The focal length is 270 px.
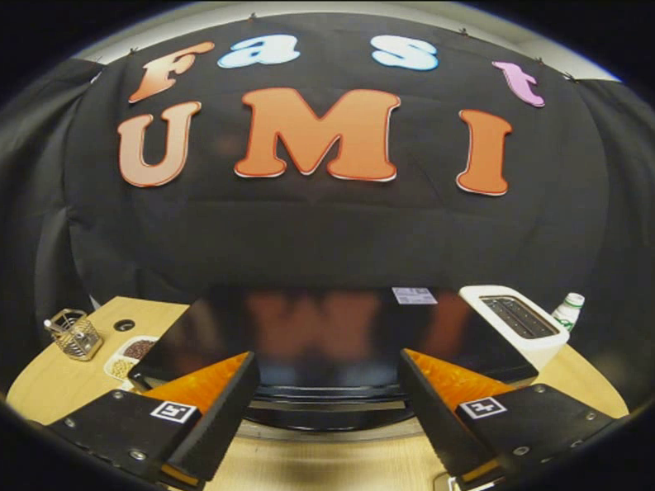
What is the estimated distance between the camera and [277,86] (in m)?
0.60

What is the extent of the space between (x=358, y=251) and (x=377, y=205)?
0.14 m

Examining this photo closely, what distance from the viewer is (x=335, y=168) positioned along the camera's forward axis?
645mm

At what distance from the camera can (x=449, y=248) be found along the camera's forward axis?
67.6 centimetres

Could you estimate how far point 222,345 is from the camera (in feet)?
0.74

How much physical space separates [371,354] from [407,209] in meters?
0.52

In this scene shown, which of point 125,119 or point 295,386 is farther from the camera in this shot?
point 125,119

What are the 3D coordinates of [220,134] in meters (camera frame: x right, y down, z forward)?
(-0.285, -0.349, 0.637)

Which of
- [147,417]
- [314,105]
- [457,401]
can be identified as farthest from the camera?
[314,105]

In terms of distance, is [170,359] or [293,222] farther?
[293,222]

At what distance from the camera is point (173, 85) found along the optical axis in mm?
600

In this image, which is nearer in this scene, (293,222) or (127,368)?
(127,368)

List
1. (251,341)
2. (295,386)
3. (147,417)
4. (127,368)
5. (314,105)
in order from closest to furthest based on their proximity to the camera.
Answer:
1. (147,417)
2. (295,386)
3. (251,341)
4. (127,368)
5. (314,105)

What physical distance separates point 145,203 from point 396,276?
791 millimetres

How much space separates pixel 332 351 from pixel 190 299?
696 mm

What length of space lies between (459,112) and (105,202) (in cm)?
116.8

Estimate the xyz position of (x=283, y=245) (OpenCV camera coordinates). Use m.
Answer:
(-0.114, -0.001, 0.700)

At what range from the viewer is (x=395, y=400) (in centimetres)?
16.5

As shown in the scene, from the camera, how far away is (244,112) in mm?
619

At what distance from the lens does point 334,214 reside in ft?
2.21

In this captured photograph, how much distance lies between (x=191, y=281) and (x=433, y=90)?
0.94 meters

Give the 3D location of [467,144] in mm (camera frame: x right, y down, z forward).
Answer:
(371, -316, 606)

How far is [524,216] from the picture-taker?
0.64m
